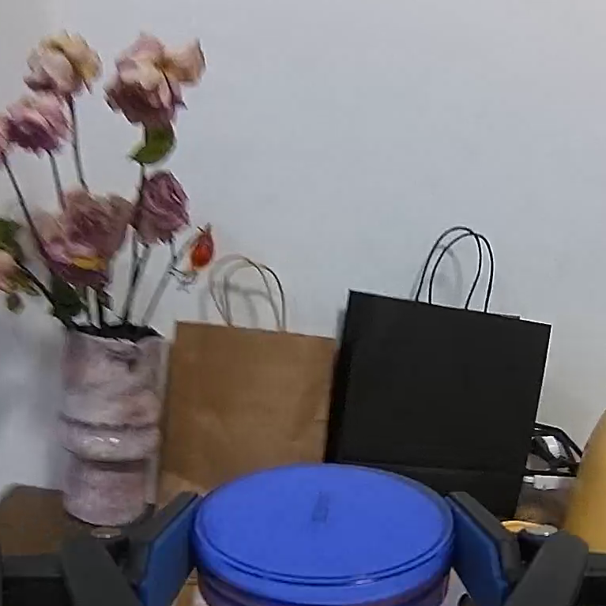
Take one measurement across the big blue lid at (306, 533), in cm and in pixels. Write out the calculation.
True size ~ 5.8 cm
Opposite edges: (195, 525), (451, 544)
Size in pixels = sqrt((451 - 195)**2 + (544 - 525)**2) = 257 px
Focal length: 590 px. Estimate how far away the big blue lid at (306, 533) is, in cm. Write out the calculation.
Depth = focal length * true size / size in pixels = 590 * 5.8 / 257 = 13.3 cm
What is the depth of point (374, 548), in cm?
12.2
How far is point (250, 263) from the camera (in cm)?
75.4
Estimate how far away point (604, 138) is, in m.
0.79
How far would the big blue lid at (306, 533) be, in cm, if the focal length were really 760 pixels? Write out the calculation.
Depth = focal length * true size / size in pixels = 760 * 5.8 / 257 = 17.2 cm
